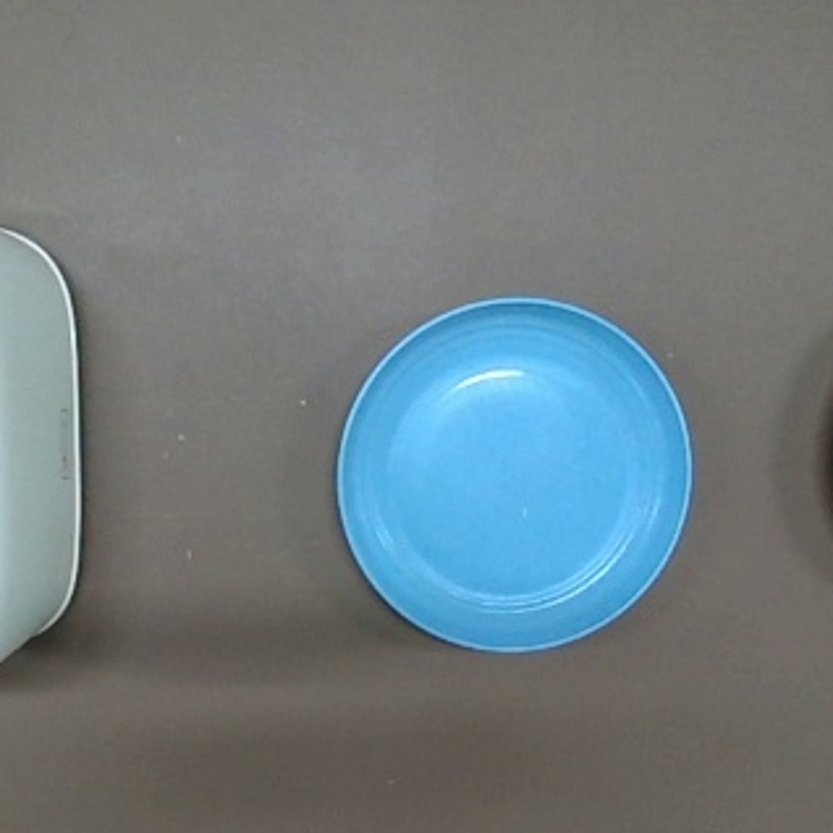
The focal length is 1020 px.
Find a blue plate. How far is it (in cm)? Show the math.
Location: (517, 467)
Edge pixels: (339, 475), (690, 475)
Size in pixels = 690 - 339 = 351 px
Actual size: about 19.9 cm
Depth = focal length * actual size / size in pixels = 1020 * 19.9 / 351 = 57.8 cm
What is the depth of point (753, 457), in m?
0.592
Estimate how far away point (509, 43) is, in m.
0.557
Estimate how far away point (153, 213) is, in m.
0.569
